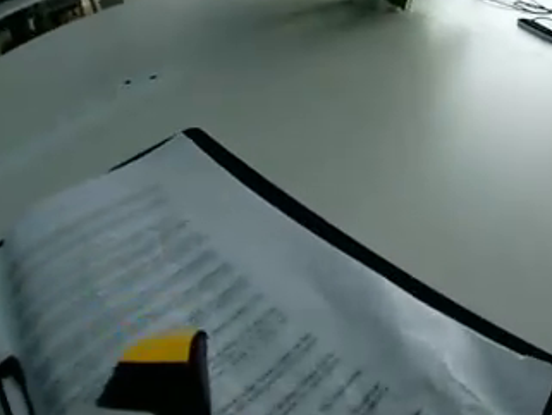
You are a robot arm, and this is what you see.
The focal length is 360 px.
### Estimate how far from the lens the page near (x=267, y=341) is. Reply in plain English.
In camera coordinates, the page near (x=267, y=341) has a depth of 6.3 inches.

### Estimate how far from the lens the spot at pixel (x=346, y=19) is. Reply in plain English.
In camera coordinates, the spot at pixel (x=346, y=19) has a depth of 21.3 inches.

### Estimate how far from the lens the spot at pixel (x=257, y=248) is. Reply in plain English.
In camera coordinates, the spot at pixel (x=257, y=248) has a depth of 8.0 inches.

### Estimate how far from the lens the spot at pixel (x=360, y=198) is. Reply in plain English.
In camera coordinates, the spot at pixel (x=360, y=198) has a depth of 9.2 inches.

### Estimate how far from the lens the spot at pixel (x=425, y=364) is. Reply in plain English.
In camera coordinates, the spot at pixel (x=425, y=364) has a depth of 5.3 inches.

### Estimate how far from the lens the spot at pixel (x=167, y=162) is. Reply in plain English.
In camera coordinates, the spot at pixel (x=167, y=162) has a depth of 10.6 inches.

